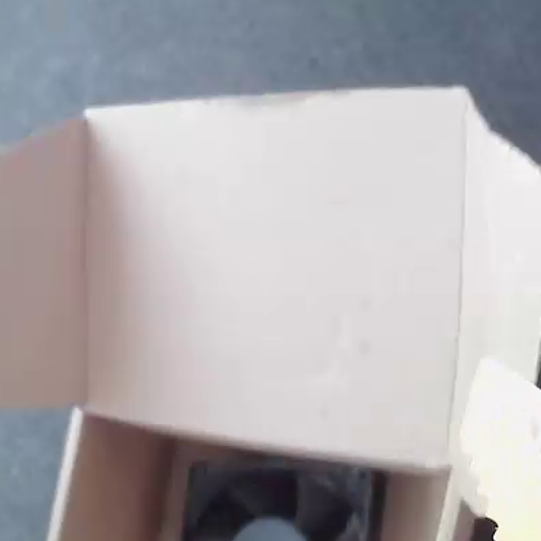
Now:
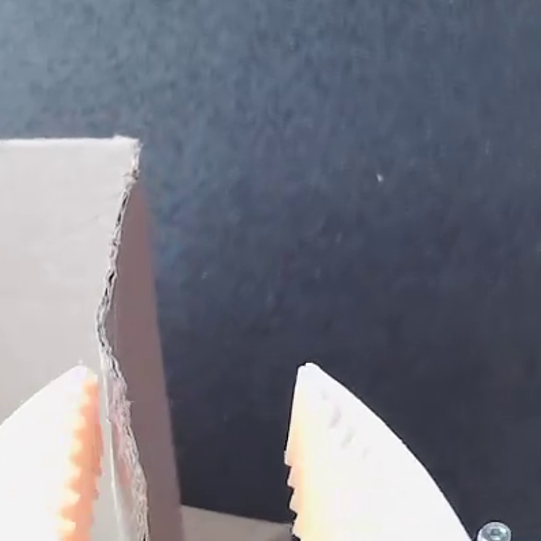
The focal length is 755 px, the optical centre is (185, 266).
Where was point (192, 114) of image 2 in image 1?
hidden
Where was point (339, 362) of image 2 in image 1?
hidden
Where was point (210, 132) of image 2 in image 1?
hidden
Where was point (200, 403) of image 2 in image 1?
hidden
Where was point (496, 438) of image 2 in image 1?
out of view
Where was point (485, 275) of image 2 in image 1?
out of view
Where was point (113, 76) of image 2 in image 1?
hidden
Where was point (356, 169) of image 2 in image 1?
hidden
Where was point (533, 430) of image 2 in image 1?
out of view
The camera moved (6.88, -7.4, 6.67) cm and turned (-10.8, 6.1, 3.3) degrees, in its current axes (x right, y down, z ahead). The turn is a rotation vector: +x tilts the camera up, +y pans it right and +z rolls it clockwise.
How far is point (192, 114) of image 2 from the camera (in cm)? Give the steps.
Same point in image 1: hidden, so can't triangulate
Estimated depth ≈ 31.3 cm
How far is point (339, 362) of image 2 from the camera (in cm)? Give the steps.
Same point in image 1: hidden, so can't triangulate
Estimated depth ≈ 27.5 cm
